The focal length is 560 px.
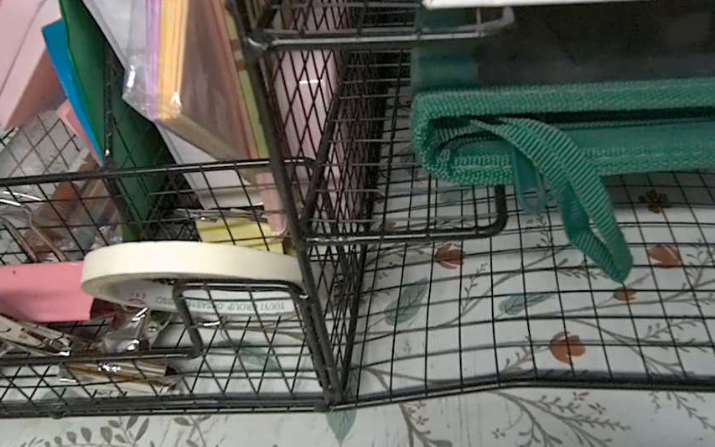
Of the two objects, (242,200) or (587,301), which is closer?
(587,301)

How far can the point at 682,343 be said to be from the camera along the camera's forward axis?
22.3cm

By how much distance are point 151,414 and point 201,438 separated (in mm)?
27

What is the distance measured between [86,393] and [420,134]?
173mm

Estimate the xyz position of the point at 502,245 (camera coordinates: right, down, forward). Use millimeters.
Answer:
(74, 10, 278)

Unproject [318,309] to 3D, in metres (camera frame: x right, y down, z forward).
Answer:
(-0.013, 0.027, 0.199)

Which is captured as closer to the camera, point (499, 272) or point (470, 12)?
point (470, 12)

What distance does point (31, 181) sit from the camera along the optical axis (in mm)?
253

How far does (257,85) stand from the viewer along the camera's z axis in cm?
14.4

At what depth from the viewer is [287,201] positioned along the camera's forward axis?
16.7 centimetres

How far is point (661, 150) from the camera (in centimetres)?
16.2

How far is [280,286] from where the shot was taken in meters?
0.201

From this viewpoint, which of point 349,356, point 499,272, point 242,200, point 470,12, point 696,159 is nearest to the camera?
point 470,12

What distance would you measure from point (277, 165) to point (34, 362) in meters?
0.150

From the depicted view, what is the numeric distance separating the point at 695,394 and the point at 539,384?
6.1cm

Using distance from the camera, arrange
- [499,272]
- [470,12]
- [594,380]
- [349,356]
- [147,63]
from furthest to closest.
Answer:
1. [499,272]
2. [349,356]
3. [594,380]
4. [147,63]
5. [470,12]

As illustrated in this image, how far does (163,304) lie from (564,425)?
175 mm

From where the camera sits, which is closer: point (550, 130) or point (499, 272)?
point (550, 130)

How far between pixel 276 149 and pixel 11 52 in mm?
167

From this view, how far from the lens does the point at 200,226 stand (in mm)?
291

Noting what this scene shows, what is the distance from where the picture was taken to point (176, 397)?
251 millimetres

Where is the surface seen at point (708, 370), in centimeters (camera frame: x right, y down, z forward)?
(14.3, 5.6, 21.2)

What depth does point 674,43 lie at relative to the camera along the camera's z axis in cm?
17.0
